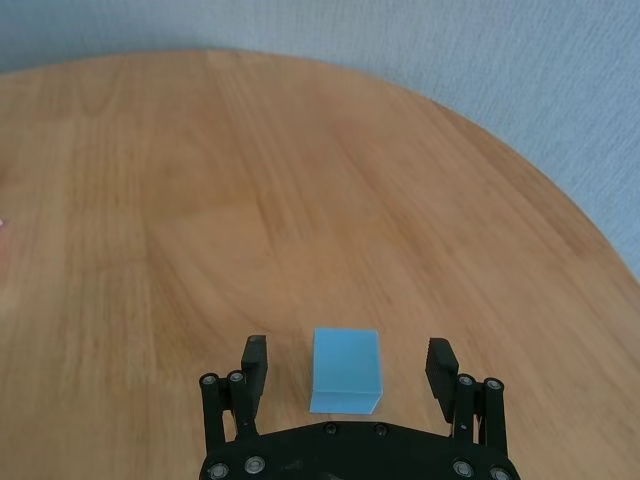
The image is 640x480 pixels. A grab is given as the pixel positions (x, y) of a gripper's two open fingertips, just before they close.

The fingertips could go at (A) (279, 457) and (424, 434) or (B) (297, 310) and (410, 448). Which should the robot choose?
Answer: B

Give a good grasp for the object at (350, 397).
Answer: [[287, 376], [393, 379]]

